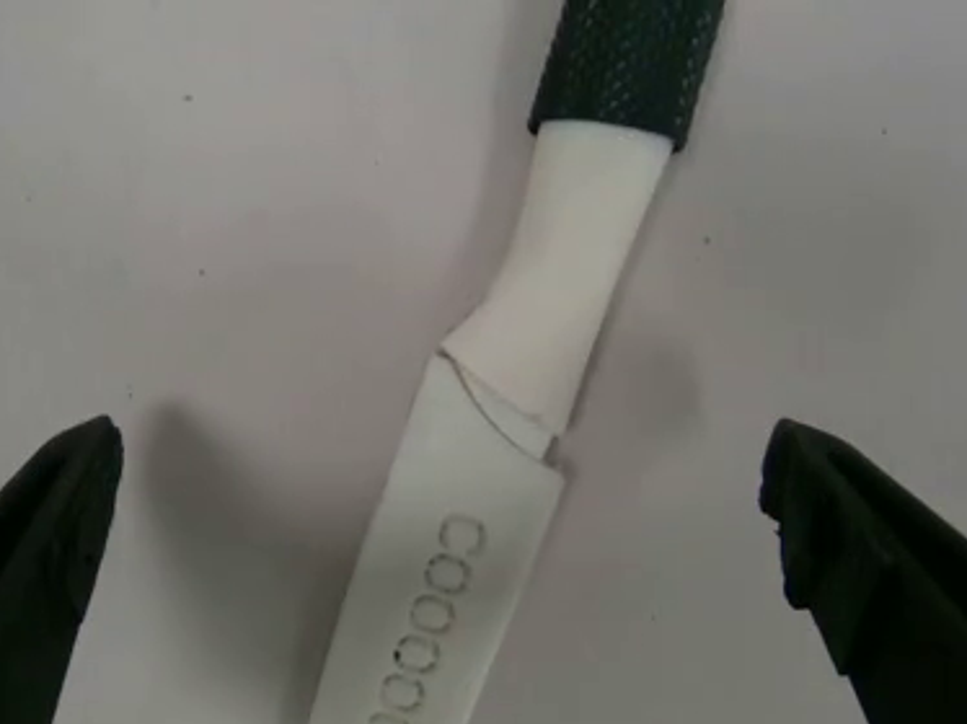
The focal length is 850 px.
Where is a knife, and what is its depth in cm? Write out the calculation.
Pixel: (471, 495)
Endpoints: (409, 421), (560, 475)
Size in the image = √((560 - 409)² + (475 - 421)²) = 160 px
Real size ≈ 2.5 cm
Distance from the camera = focal length × real size / size in the image = 850 × 2.5 / 160 = 13.3 cm
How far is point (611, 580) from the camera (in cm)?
13.9
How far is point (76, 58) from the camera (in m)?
0.126
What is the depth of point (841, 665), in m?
0.100
